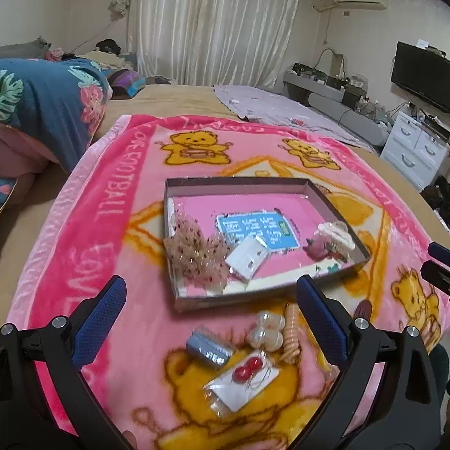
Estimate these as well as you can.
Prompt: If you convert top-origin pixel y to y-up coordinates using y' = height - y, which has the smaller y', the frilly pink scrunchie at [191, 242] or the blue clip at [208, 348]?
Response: the blue clip

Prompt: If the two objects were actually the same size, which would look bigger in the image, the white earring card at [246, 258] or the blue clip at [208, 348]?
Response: the blue clip

